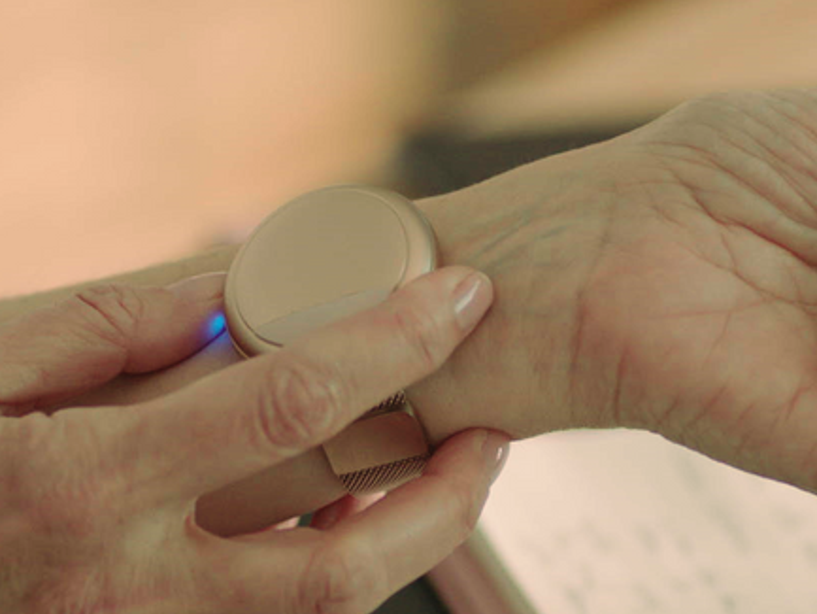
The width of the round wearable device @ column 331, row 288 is 4.3 cm.
